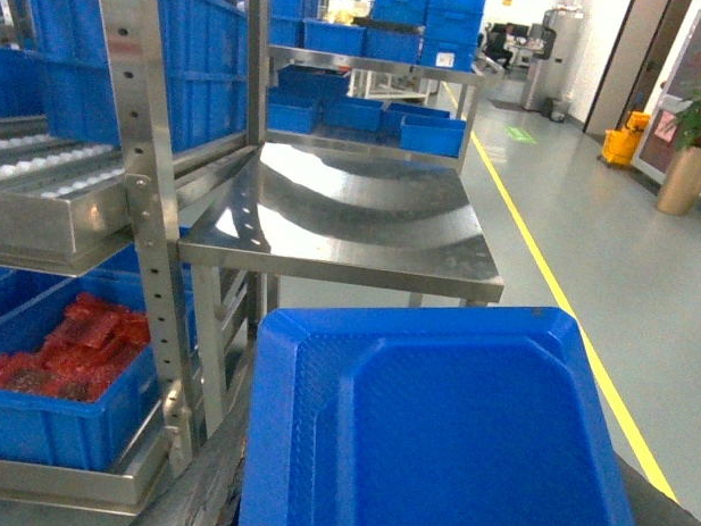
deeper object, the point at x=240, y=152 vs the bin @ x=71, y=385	The point at x=240, y=152.
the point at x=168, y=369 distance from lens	860 mm.
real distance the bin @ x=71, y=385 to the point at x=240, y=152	651 mm.
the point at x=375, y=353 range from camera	64 mm.
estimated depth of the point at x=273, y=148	1264 mm.
